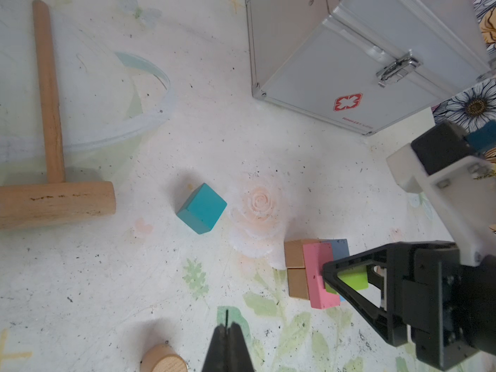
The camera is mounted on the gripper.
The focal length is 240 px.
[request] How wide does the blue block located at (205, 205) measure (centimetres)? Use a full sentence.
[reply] In reality, the blue block located at (205, 205) is 3.2 centimeters wide.
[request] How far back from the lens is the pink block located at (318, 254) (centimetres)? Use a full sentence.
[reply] The z-distance from the camera to the pink block located at (318, 254) is 24.6 centimeters.
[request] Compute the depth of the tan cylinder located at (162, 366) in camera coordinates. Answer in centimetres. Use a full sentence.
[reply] The tan cylinder located at (162, 366) has a depth from the camera of 17.1 centimeters.
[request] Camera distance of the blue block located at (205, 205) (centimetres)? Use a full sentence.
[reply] The blue block located at (205, 205) has a depth from the camera of 21.3 centimeters.
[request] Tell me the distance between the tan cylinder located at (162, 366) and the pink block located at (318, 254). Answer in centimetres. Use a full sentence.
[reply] The distance of the tan cylinder located at (162, 366) from the pink block located at (318, 254) is about 17.0 centimeters.
